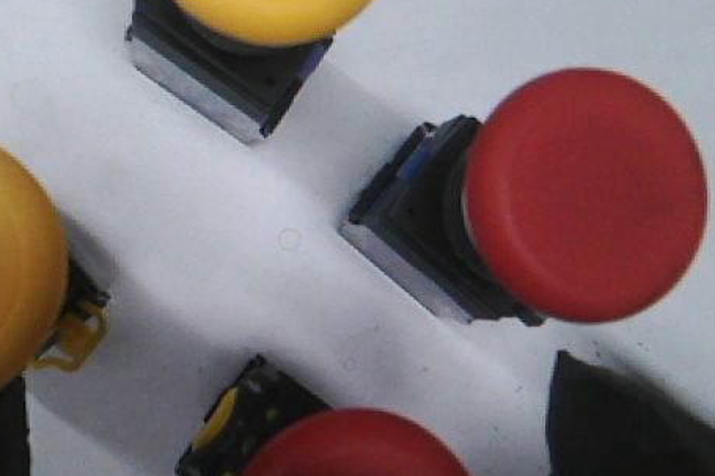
What's the grasp width for the red button at 588,192? (in mm) A rough figure will do.

about 38 mm

So how far away from us is the red button at 588,192 in this picture? (in mm) A rough figure will do.

about 116 mm

